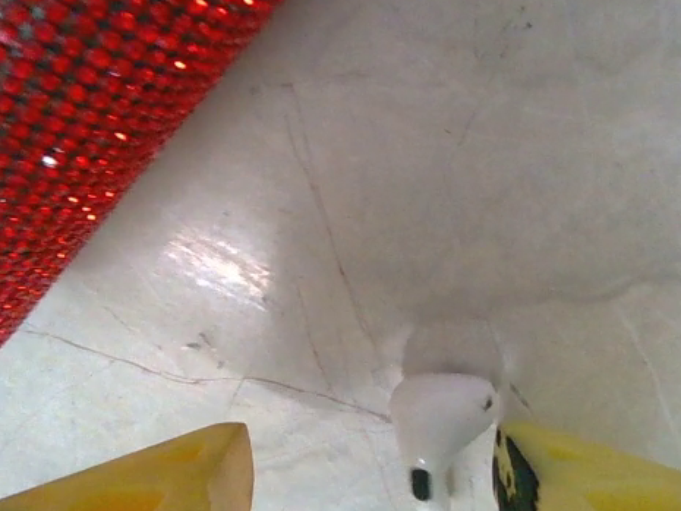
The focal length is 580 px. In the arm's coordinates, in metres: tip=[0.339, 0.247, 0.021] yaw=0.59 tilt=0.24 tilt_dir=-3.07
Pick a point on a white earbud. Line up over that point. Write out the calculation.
White earbud: at (443, 410)
Spot straight below the gripper: (381, 420)
Error right in the image ~ 0.011 m
Error up in the image ~ 0.009 m
Image right, in the arm's axes = (cos(yaw), sin(yaw)) = (cos(0.59), sin(0.59)) = (0.831, 0.556)
Image up, in the arm's axes = (-sin(yaw), cos(yaw)) = (-0.556, 0.831)
Move = error right * image right + error up * image up = 0.011 * (0.831, 0.556) + 0.009 * (-0.556, 0.831) = (0.004, 0.014) m
New position = tip + move = (0.339, 0.247) + (0.004, 0.014) = (0.343, 0.261) m
Distance to move = sqrt(0.004**2 + 0.014**2) = 0.015 m
Lined up already (within 0.02 m)? 0.015 < 0.02, so yes
